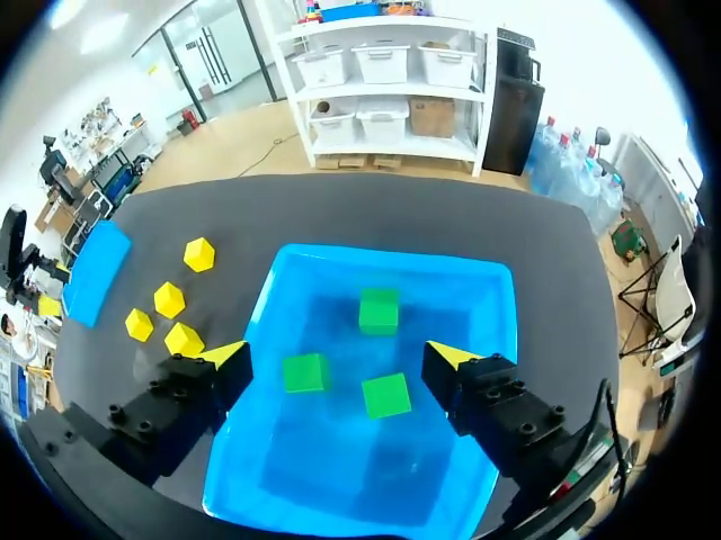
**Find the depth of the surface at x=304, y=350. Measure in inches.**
~7.9 inches

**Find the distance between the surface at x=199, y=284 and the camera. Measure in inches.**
~10.6 inches

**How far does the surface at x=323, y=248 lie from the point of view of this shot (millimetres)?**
~170 millimetres

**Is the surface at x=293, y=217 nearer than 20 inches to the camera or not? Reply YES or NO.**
YES

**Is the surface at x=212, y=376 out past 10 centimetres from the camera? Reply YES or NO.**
NO

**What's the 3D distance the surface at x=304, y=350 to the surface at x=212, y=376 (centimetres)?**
~13.8 centimetres

